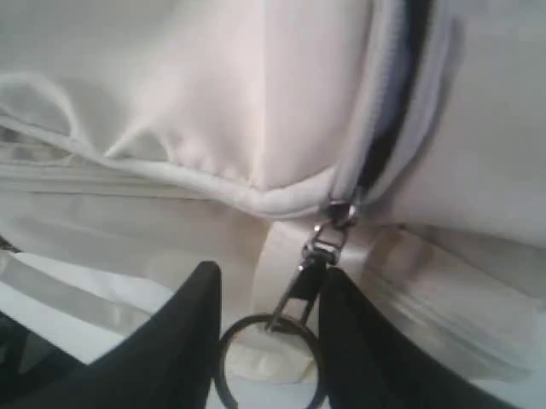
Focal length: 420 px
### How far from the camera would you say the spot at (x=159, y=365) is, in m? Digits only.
0.07

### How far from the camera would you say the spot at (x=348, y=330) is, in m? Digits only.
0.08

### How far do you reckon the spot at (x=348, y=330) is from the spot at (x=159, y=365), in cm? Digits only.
4

